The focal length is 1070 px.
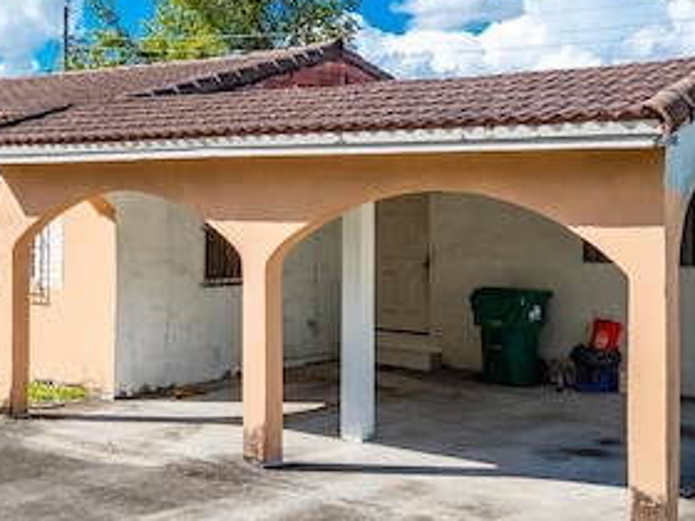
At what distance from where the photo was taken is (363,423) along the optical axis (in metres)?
10.4

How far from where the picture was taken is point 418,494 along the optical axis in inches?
338

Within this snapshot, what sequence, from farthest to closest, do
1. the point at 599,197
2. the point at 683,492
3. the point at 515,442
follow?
the point at 515,442, the point at 683,492, the point at 599,197

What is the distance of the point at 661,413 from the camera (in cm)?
738

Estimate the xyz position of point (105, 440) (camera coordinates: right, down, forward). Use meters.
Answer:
(-2.33, 1.74, 10.21)

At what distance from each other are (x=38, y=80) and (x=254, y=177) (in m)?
10.0

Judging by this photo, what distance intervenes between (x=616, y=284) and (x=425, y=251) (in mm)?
2628

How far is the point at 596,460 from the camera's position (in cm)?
997

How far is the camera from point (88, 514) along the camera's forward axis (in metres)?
7.71

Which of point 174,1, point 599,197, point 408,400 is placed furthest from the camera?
point 174,1

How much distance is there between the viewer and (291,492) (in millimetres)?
8558

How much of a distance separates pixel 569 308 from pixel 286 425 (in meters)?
4.50

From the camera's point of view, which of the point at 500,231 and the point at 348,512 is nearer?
the point at 348,512

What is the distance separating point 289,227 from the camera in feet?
29.6

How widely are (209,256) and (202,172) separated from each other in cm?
411

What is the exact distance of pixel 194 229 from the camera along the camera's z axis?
13.3 meters

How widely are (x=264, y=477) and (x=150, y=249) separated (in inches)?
176

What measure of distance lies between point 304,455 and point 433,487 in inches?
57.2

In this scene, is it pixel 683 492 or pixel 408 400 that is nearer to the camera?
pixel 683 492

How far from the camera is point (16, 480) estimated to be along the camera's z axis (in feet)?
28.3

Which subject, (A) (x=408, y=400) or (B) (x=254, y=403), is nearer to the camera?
(B) (x=254, y=403)

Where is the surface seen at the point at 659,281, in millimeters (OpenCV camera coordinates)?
(1971, 128, 7210)

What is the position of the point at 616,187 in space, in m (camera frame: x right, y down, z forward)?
(1.74, -0.49, 7.31)
